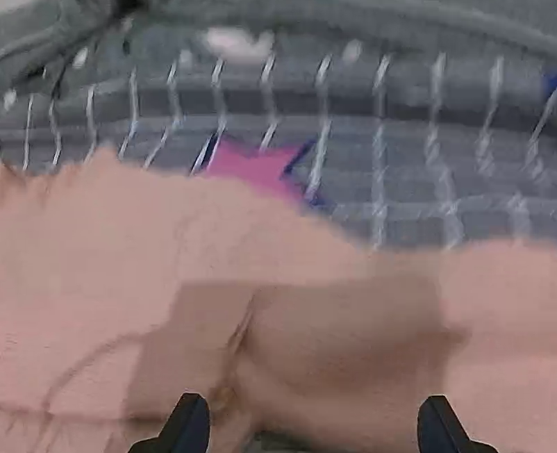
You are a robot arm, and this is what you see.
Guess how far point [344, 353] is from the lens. 6.0 inches
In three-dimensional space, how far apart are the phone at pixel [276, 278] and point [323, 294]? No phone in view, so I can't say.
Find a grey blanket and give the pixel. [410, 7]
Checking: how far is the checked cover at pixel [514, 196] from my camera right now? 9.8 inches
